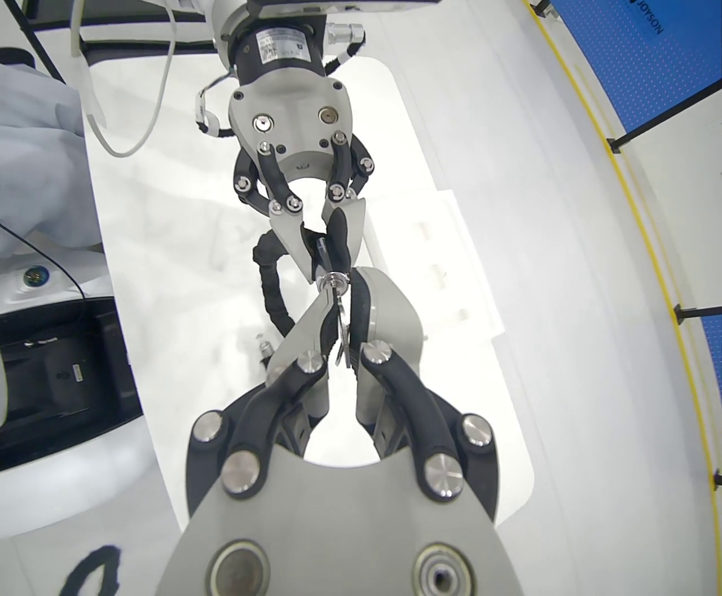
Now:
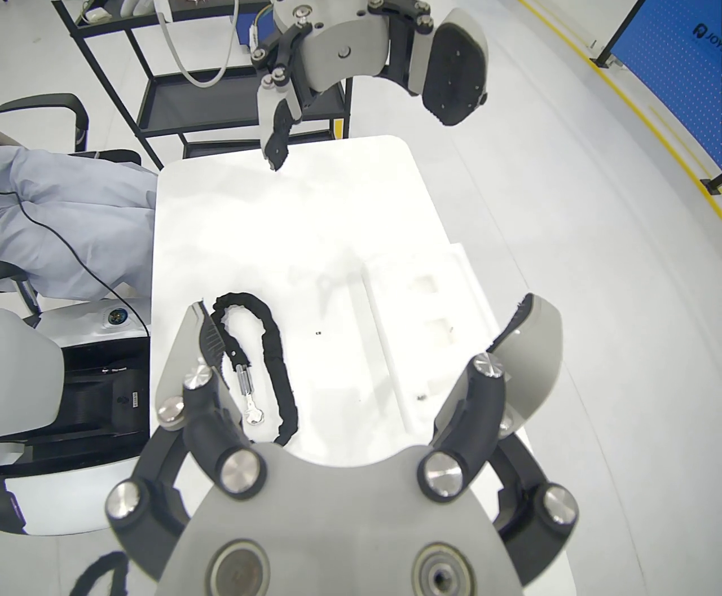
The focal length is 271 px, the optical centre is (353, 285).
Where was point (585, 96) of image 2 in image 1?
[523, 43]
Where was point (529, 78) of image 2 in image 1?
[476, 14]
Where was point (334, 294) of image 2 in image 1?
hidden
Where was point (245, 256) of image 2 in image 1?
[222, 196]
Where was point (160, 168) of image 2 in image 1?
[53, 74]
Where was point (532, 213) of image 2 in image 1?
[472, 160]
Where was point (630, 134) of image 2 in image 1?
[557, 89]
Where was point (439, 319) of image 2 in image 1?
[433, 265]
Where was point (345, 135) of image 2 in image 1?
hidden
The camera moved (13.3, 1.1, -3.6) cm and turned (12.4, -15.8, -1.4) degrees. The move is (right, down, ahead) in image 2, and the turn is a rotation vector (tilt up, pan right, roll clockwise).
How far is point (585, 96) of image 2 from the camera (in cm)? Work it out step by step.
In image 1: (523, 43)
Lens distortion: too large to triangulate
Depth by eye ≈ 201.0 cm
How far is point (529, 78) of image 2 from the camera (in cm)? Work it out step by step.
In image 1: (476, 14)
Lens distortion: too large to triangulate
Depth by eye ≈ 202.8 cm
